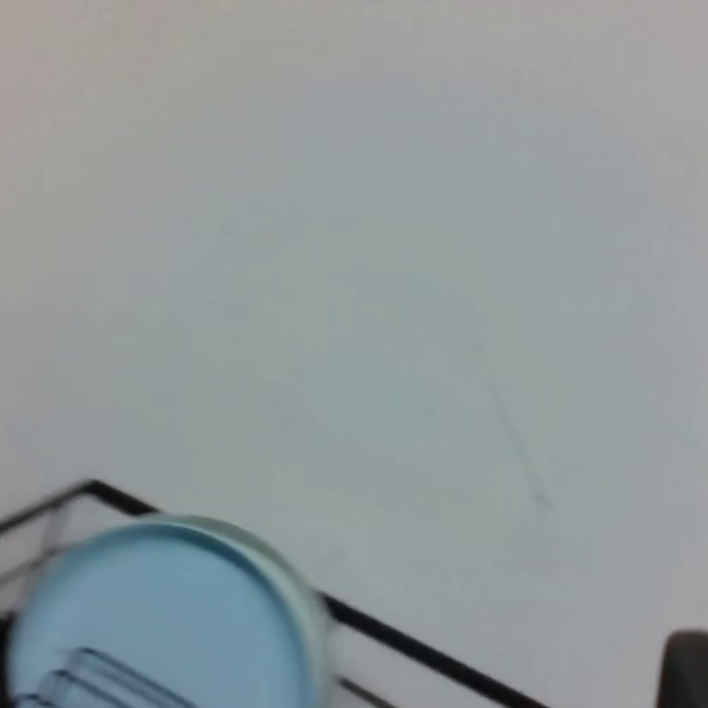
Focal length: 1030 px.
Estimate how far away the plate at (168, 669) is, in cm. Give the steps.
Actual size: about 20.6 cm
Edge pixels: (7, 665), (326, 665)
Apparent size = 326 - 7 = 319 px
Distance from the camera = focal length * actual size / apparent size = 1030 * 20.6 / 319 = 66.5 cm
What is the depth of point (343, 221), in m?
0.684
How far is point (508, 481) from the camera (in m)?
0.688
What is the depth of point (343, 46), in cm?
66.2
